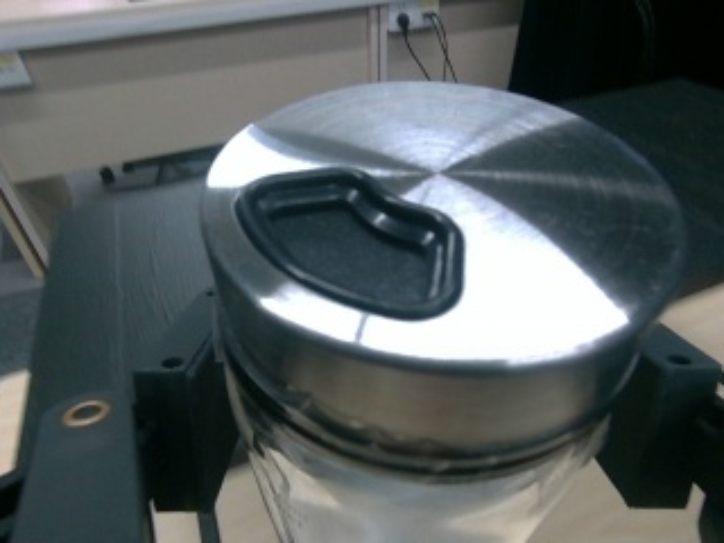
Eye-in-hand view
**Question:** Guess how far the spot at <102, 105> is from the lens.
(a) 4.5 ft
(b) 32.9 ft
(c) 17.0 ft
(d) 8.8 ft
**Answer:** (a)

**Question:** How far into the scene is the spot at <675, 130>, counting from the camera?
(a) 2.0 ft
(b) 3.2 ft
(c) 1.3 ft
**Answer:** (c)

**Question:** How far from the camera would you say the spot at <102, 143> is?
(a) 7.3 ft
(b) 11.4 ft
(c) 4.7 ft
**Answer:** (c)

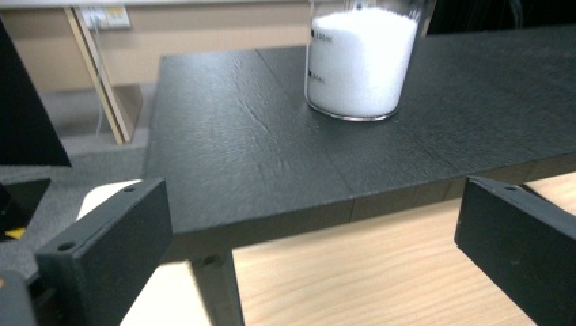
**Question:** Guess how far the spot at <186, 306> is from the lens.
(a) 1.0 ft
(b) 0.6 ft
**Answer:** (a)

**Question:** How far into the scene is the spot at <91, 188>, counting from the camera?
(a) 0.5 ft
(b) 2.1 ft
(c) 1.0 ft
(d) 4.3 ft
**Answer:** (d)

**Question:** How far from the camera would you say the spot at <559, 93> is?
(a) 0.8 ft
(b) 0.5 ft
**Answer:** (a)

